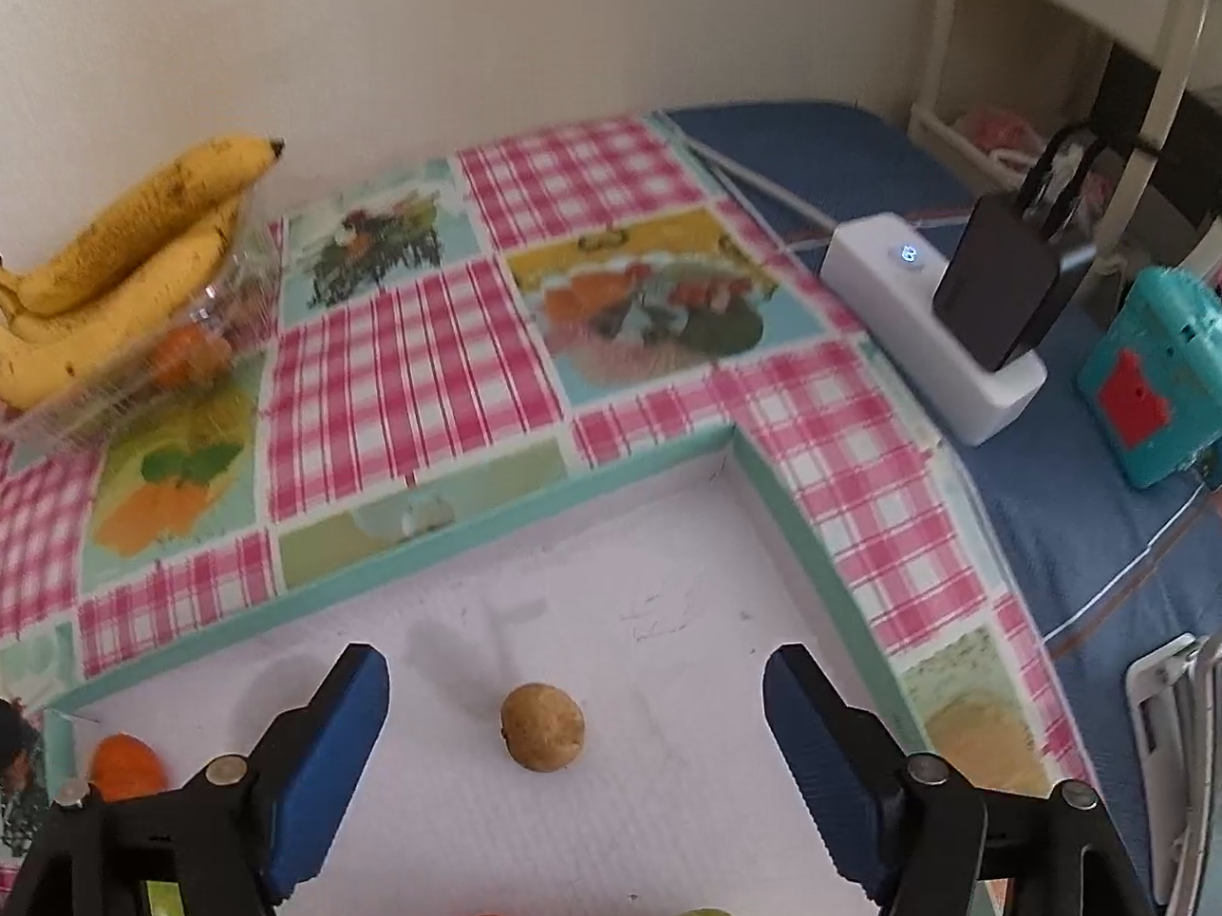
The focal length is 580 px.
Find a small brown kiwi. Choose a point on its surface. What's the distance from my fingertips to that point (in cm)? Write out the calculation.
Where the fingertips would meet: pixel (576, 658), depth: about 12.9 cm
Small brown kiwi: pixel (539, 718), depth: about 15.1 cm
Ahead = object depth - fingertip depth = 15.1 - 12.9 = 2.2 cm
Right of the fingertips: about -1.0 cm
Down from the fingertips: about 2.3 cm
Straight-line distance = sqrt(ahead^2 + right^2 + down^2) = sqrt(2.2^2 + (-1.0)^2 + 2.3^2) = 3.3 cm
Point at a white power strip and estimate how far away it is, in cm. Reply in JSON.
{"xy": [883, 268], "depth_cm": 21.9}
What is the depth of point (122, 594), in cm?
20.2
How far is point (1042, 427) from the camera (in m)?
0.20
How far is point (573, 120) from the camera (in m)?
0.34
